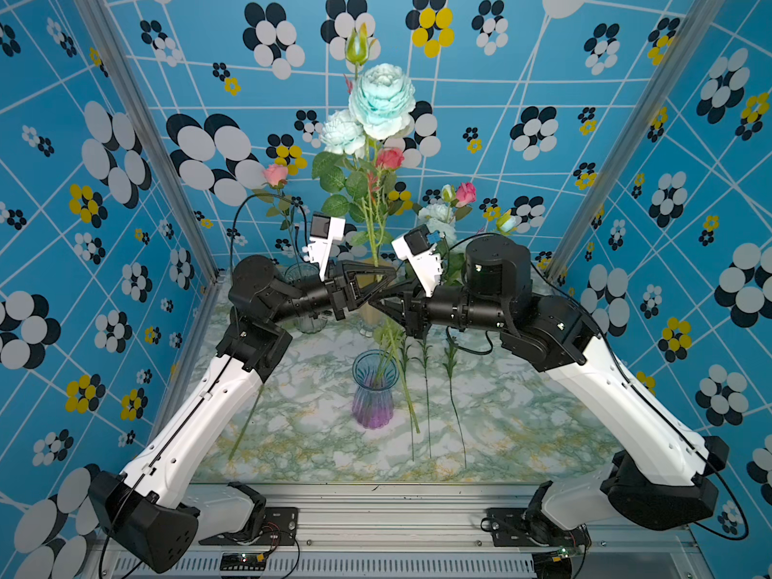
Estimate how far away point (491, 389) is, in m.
0.96
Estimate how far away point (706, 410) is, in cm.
71.4
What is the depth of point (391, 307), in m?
0.56
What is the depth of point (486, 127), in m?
0.90
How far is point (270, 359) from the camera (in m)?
0.49
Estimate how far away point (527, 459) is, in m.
0.84
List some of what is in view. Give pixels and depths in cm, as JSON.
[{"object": "purple tinted glass vase", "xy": [373, 406], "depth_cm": 91.0}, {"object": "small pink rose stem", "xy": [466, 193], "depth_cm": 78.8}]
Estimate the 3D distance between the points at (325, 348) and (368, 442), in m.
0.30
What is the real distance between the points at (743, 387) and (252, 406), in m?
1.02
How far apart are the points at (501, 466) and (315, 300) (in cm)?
63.7
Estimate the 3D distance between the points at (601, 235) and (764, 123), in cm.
43.5
